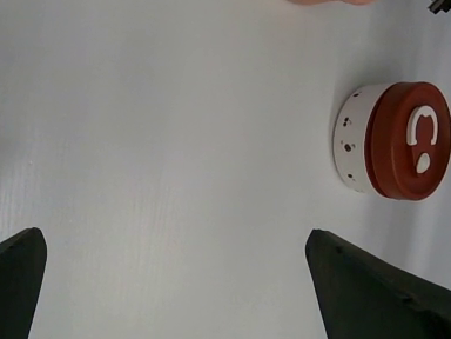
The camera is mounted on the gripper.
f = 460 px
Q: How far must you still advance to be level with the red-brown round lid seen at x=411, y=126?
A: 23.3 centimeters.
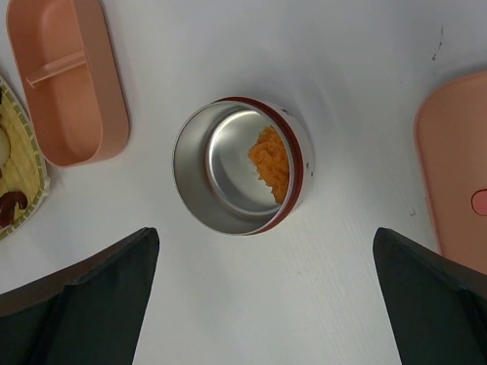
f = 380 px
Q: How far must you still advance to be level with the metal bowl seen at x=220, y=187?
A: 15.5 centimeters.
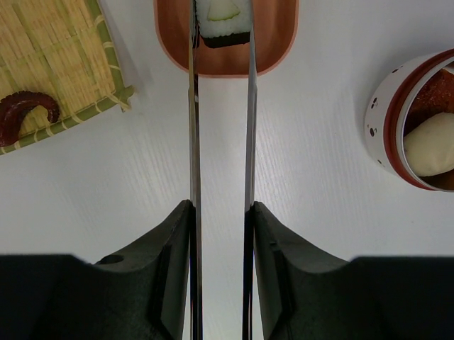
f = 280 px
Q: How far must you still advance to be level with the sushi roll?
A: 12.4 centimeters.
